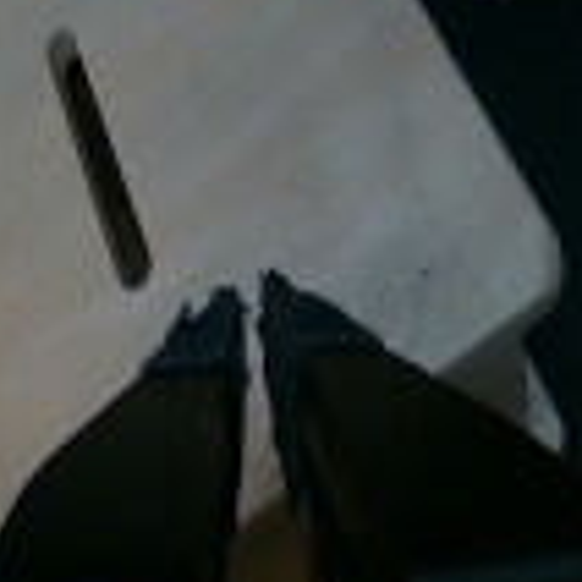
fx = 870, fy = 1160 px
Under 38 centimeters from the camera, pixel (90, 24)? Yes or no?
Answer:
yes
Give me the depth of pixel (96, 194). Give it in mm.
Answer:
203 millimeters
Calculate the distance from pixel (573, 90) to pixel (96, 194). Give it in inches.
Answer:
6.4 inches
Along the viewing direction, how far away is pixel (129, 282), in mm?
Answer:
192 millimeters
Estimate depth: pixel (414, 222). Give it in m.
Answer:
0.170 meters
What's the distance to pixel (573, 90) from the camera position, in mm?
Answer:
284 millimeters
